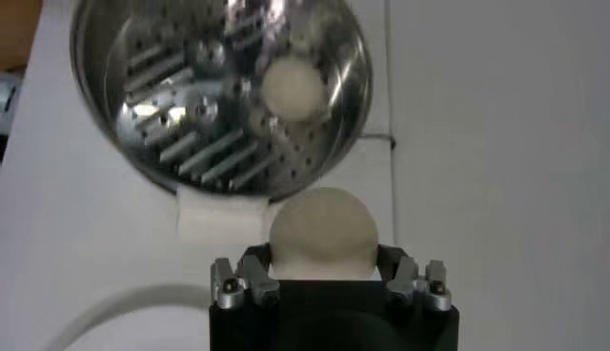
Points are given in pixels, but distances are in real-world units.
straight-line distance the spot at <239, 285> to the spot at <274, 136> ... 11 inches.
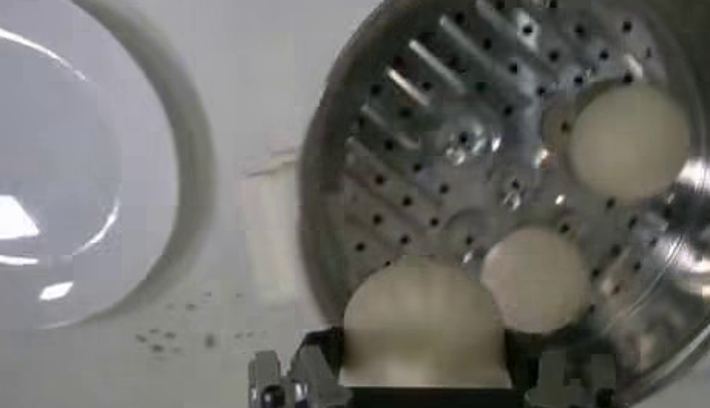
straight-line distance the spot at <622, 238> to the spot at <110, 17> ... 18 inches.
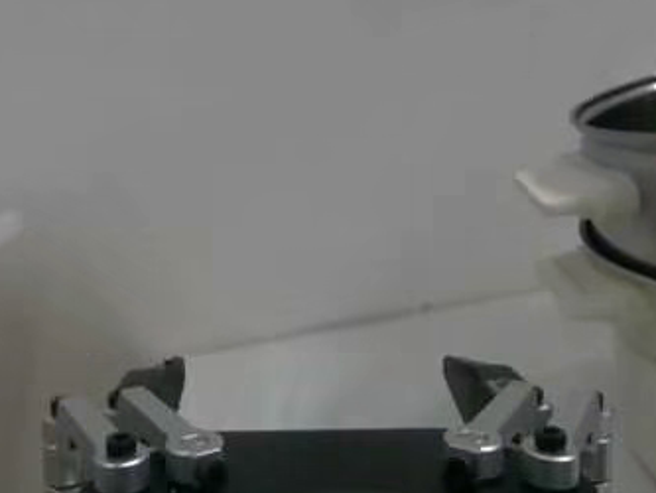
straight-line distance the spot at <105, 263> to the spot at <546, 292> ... 19 inches.
